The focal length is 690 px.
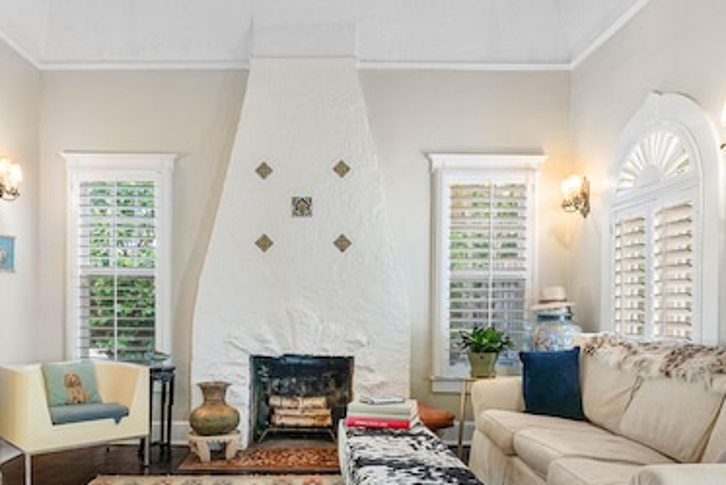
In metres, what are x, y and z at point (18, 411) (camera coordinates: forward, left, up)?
(4.72, 2.34, -1.16)

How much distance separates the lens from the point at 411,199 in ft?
20.1

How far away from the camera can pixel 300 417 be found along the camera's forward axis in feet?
19.3

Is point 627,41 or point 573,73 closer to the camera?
point 627,41

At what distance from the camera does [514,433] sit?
3.86 meters

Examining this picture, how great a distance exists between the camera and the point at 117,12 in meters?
6.07

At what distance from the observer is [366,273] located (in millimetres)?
5786

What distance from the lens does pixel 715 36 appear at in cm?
398

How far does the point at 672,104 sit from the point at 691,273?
108 centimetres

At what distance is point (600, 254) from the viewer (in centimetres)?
537

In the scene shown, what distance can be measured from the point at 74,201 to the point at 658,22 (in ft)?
15.9

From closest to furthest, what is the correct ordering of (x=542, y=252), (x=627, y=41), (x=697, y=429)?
1. (x=697, y=429)
2. (x=627, y=41)
3. (x=542, y=252)

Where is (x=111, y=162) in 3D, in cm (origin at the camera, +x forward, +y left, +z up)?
(617, 216, 67)

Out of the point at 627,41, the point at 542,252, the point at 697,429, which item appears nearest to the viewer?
the point at 697,429

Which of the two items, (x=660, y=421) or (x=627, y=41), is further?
(x=627, y=41)

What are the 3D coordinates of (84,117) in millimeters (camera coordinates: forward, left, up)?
(6221, 2395, 1057)

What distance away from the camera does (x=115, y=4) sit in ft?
19.8

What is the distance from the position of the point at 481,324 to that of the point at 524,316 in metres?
0.38

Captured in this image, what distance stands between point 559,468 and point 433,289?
310cm

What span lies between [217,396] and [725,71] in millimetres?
4167

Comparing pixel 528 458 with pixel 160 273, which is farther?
pixel 160 273

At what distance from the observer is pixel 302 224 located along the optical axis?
5.83 meters

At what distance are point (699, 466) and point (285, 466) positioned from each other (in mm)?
3414
